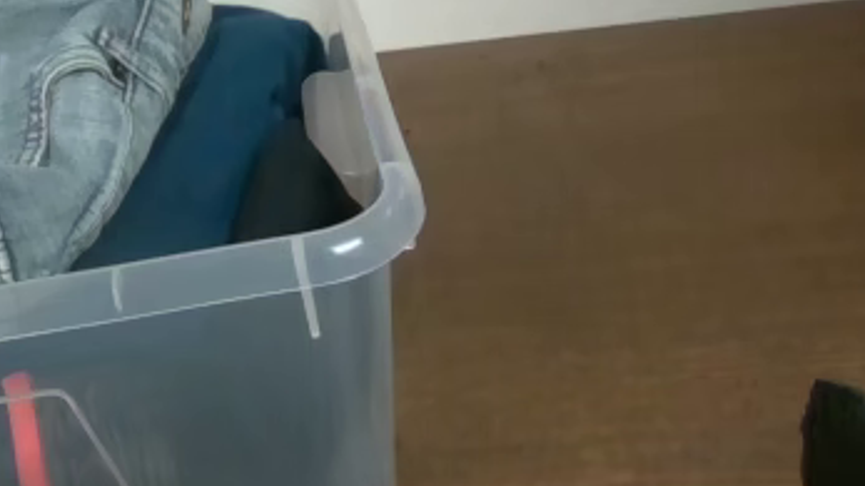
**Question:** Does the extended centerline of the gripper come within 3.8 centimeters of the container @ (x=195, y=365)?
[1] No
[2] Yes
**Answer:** [1] No

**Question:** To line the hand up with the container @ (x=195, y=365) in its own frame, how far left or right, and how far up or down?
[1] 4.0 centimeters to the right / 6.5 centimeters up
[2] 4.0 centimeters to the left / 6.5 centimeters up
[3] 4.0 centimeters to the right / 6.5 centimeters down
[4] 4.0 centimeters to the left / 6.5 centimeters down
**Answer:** [4] 4.0 centimeters to the left / 6.5 centimeters down

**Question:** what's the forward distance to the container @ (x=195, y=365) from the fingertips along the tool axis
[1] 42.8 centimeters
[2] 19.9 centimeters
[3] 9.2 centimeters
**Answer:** [3] 9.2 centimeters

